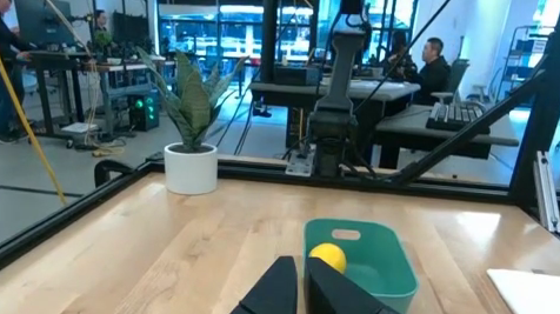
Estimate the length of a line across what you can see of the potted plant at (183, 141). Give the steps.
Actual size: about 21.9 cm
Endpoints: (179, 193), (191, 62)
Size in pixels = sqrt((191 - 179)^2 + (193 - 62)^2) = 132 px
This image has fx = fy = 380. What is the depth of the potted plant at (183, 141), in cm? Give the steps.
Distance = focal length * actual size / size in pixels = 380 * 21.9 / 132 = 63.0 cm
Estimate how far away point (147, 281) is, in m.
0.418
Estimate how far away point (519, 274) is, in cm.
45.7
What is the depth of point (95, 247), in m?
0.482
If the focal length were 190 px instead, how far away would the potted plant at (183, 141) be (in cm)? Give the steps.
Distance = focal length * actual size / size in pixels = 190 * 21.9 / 132 = 31.5 cm
